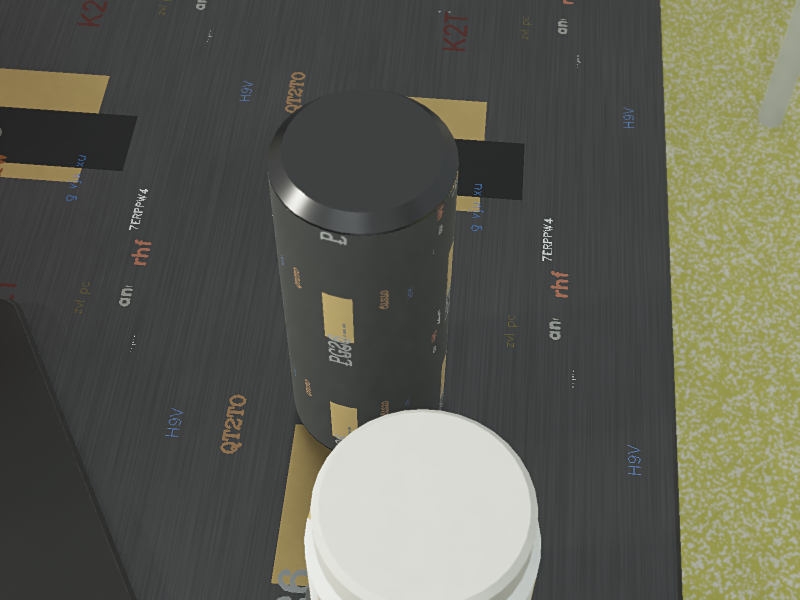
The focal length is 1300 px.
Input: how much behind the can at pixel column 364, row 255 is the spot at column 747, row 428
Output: 87.7 cm
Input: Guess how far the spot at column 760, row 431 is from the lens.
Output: 122.7 cm
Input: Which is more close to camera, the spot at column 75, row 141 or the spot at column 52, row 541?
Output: the spot at column 52, row 541
